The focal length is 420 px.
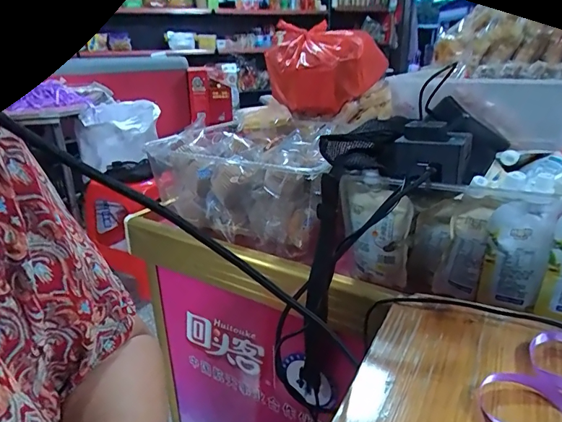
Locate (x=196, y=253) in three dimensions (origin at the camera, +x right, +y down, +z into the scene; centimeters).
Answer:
(-12.8, 6.4, 62.5)

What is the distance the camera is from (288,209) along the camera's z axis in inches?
22.04

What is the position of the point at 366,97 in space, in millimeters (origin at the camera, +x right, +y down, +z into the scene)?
(168, -223, 813)

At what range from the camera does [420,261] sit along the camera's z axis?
516mm

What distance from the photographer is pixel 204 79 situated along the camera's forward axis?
247.4 centimetres

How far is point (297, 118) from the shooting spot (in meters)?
0.83

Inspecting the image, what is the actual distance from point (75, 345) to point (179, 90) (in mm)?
2551

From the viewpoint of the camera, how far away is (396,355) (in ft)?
1.09

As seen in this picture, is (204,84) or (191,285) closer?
(191,285)

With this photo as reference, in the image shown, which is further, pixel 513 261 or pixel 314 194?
pixel 314 194

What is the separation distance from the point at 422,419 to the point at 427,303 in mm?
138

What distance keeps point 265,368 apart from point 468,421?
1.309ft

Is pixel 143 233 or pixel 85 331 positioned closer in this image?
pixel 85 331

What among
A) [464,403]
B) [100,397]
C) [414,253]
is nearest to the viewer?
[100,397]

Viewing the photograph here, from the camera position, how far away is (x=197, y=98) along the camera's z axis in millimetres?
2447

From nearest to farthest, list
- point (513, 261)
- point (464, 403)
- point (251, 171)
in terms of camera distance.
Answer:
point (464, 403) → point (513, 261) → point (251, 171)

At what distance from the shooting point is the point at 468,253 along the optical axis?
1.483ft

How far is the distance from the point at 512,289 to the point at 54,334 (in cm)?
43.1

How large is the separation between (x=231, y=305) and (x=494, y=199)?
1.271ft

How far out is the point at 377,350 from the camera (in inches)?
13.48

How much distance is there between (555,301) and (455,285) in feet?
0.32

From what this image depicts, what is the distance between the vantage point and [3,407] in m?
0.18

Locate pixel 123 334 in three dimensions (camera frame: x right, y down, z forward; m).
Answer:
(-0.112, 0.088, 0.295)
